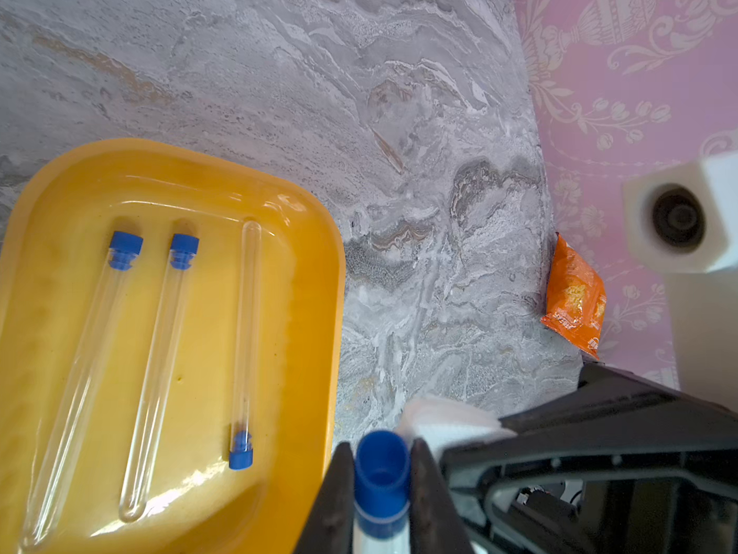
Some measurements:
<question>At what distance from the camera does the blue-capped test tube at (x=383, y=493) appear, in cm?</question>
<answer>8.4</answer>
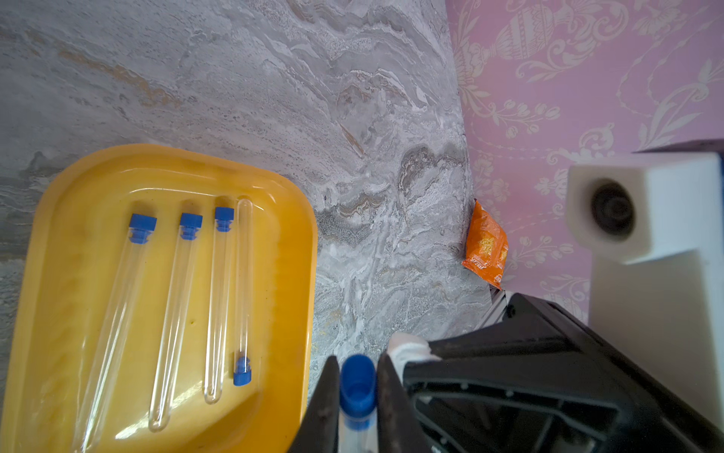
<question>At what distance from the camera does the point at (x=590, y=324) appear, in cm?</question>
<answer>12.4</answer>
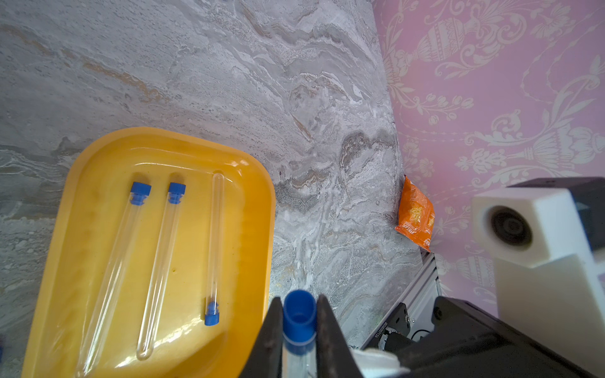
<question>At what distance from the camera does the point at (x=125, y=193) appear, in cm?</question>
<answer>20.5</answer>
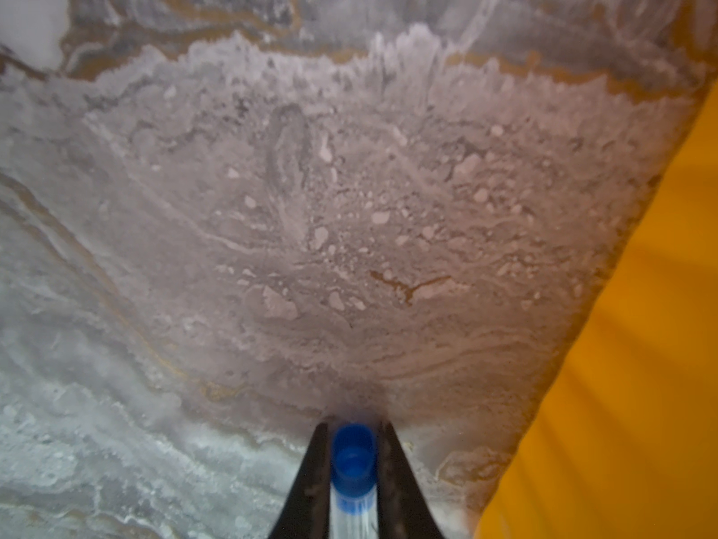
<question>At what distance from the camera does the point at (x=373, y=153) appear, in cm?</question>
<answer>6.8</answer>
